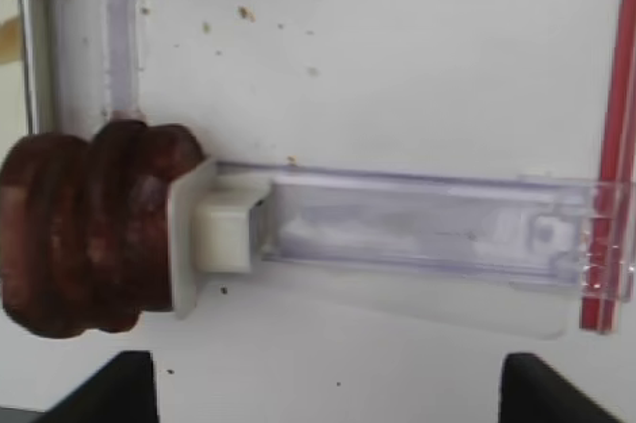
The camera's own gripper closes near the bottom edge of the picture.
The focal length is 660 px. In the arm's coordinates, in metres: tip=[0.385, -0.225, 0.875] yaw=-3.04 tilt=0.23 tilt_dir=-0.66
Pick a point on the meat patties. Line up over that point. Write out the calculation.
Meat patties: pixel (89, 231)
Going straight down, the gripper lands at: (380, 248)
Offset right in the image ≈ -0.073 m
Offset up in the image ≈ 0.017 m
Image right, in the arm's axes = (cos(yaw), sin(yaw)) = (cos(-3.04), sin(-3.04)) = (-0.995, -0.101)
Image up, in the arm's axes = (-sin(yaw), cos(yaw)) = (0.101, -0.995)
Move = offset right × image right + offset up × image up = -0.073 × (-0.995, -0.101) + 0.017 × (0.101, -0.995) = (0.074, -0.010) m
Target = tip + move = (0.385, -0.225) + (0.074, -0.010) = (0.459, -0.235) m
Distance to move = √(0.074² + (-0.010)²) = 0.075 m
Lined up before the move (within 0.02 m)? 0.075 ≥ 0.02, so no
